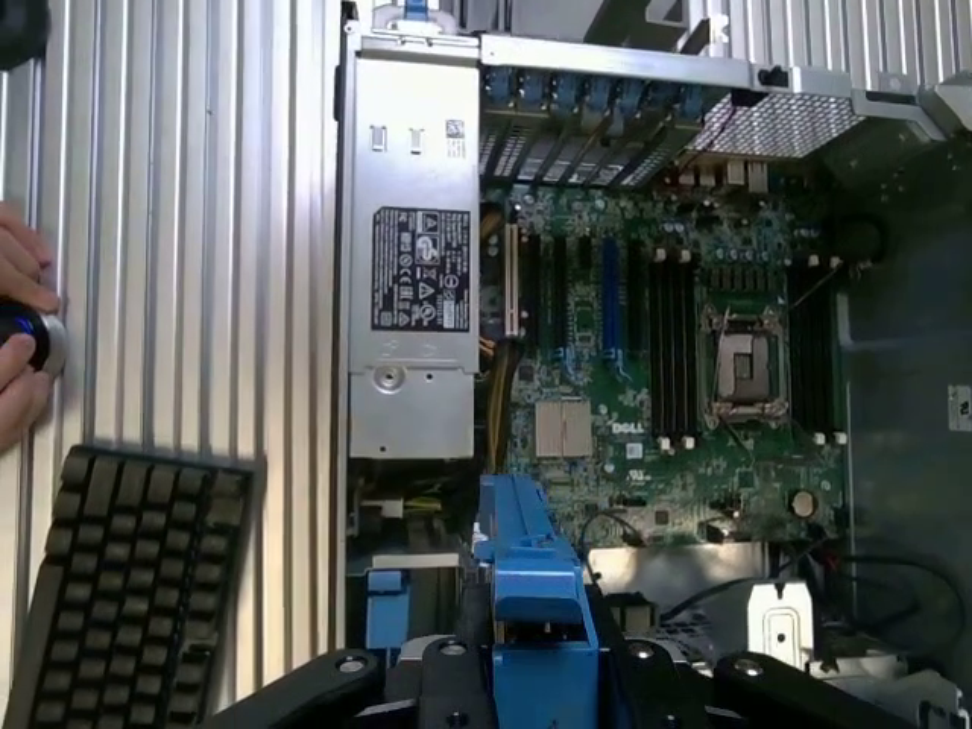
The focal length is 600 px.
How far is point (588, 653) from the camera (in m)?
0.101
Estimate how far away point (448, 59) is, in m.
0.315
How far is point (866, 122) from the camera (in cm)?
39.2
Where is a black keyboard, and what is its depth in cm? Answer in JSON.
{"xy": [129, 583], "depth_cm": 39.9}
